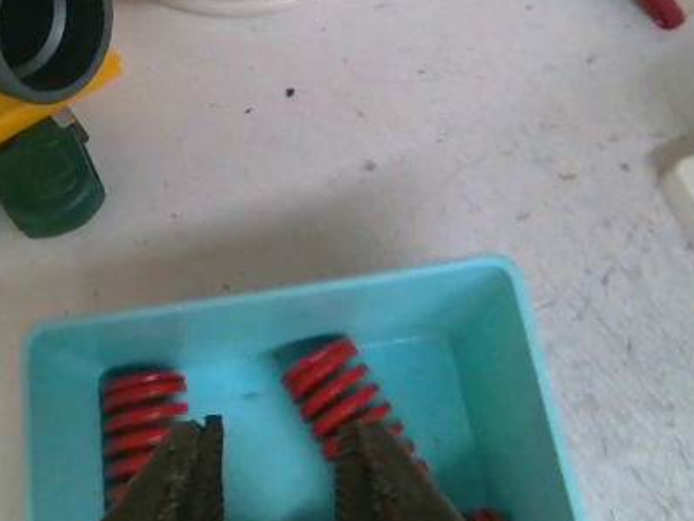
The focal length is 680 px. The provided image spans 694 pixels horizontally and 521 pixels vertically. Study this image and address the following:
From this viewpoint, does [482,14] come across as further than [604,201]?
Yes

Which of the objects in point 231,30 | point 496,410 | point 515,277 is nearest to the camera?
point 515,277

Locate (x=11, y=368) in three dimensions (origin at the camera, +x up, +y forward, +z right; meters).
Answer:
(-0.042, 0.253, -0.129)

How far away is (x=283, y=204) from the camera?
27.6 centimetres

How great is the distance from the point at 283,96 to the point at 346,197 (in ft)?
0.177

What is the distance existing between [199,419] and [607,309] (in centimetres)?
15.8

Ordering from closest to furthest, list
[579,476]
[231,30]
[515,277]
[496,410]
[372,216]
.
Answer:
[515,277] → [496,410] → [579,476] → [372,216] → [231,30]

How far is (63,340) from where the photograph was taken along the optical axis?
19.5 centimetres

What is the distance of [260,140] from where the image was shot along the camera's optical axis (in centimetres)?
28.4

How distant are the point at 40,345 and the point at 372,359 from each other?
0.386 ft

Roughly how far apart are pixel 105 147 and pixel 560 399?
20.7 centimetres

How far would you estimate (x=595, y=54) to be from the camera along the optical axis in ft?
0.983

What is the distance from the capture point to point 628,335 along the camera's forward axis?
0.870ft

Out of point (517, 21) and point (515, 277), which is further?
point (517, 21)

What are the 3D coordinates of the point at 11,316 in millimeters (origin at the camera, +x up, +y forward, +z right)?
(-22, 259, -133)

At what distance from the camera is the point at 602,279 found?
271 millimetres

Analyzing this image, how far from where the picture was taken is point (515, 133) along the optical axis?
0.944ft

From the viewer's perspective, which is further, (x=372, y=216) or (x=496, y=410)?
(x=372, y=216)

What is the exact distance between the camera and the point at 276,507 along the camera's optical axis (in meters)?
0.240

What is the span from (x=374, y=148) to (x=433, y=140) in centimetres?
2.5

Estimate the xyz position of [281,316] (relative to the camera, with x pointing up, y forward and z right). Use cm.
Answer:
(-1.7, 20.9, -2.0)

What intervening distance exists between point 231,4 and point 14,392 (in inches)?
7.32

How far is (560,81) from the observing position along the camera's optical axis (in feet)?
0.969
